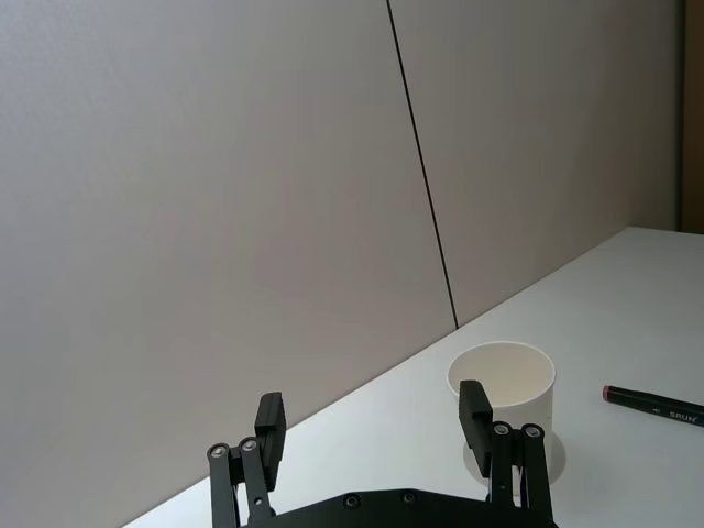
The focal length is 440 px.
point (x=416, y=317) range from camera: 60.1 cm
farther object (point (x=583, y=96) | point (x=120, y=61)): point (x=583, y=96)
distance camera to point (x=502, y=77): 58.9 cm
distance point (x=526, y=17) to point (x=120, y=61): 51.3 cm
